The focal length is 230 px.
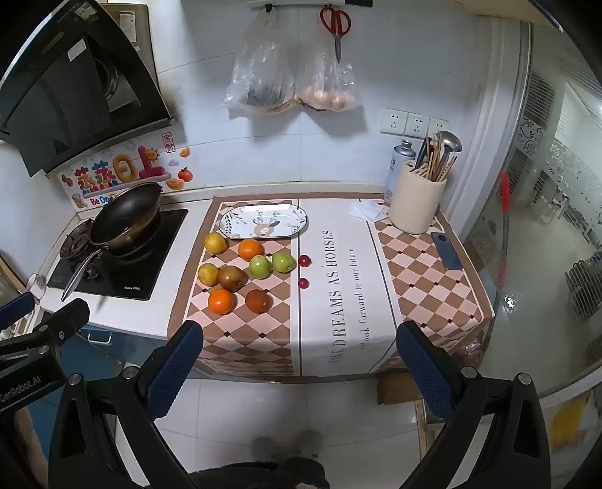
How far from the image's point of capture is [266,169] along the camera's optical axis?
0.794 m

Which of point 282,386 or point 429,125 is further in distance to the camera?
point 282,386

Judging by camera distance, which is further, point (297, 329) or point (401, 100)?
point (401, 100)

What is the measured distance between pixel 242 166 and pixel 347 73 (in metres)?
0.485

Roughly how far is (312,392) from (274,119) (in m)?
1.243

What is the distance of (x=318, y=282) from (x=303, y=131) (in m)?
0.487

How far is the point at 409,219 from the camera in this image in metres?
0.673

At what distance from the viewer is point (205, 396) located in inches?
40.98

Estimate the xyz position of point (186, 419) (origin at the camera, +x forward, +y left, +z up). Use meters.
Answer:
(0.938, 0.628, -0.914)

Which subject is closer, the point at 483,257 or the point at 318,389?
the point at 483,257

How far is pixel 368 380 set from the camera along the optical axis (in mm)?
1106

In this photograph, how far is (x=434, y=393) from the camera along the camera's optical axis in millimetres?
65

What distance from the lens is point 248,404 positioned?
1025mm

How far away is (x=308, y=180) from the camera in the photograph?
83.6 centimetres

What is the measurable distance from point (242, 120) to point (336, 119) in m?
0.303

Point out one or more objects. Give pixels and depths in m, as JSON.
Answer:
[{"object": "checked cloth", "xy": [240, 338], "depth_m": 0.496}]

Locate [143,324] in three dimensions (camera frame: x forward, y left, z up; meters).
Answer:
(0.507, 0.419, -0.186)

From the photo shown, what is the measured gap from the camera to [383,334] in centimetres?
49.3
